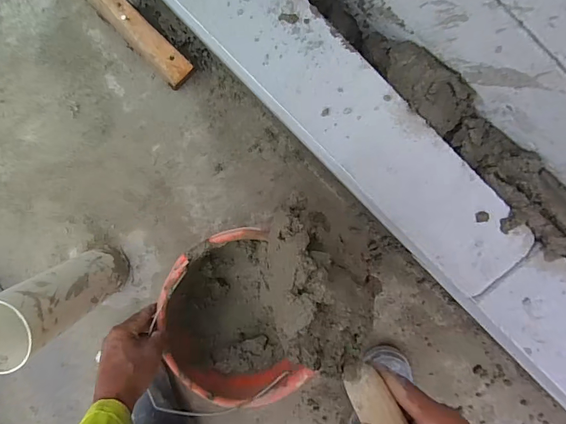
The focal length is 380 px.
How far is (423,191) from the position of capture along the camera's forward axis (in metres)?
0.433

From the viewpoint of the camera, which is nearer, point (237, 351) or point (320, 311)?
point (320, 311)

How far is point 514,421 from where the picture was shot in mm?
740

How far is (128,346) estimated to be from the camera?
1.462 feet

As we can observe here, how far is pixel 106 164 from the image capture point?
2.096 ft

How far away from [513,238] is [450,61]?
0.200 m

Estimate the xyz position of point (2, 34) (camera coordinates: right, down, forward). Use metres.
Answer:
(-0.488, -0.309, 0.587)

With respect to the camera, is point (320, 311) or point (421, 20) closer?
point (320, 311)

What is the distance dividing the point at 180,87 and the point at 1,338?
0.446 meters

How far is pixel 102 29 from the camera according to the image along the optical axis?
1.959 feet

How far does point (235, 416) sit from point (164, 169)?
47.2cm

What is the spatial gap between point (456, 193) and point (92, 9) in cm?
62.0

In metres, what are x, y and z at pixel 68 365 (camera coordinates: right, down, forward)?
(-0.434, 0.309, 0.752)

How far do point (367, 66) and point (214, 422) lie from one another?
67.7 cm

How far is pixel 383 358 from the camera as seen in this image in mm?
670

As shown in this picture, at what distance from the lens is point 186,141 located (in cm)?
64.0

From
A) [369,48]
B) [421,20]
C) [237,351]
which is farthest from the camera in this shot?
[237,351]

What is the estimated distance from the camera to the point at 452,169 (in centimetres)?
42.8

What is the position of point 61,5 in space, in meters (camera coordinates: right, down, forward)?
(-0.380, -0.355, 0.587)

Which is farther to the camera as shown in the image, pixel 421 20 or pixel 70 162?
pixel 70 162

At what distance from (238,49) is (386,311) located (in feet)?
1.679

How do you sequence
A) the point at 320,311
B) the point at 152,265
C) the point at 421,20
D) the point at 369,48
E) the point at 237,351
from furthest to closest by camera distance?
1. the point at 152,265
2. the point at 237,351
3. the point at 369,48
4. the point at 421,20
5. the point at 320,311

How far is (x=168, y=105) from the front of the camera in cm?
62.6
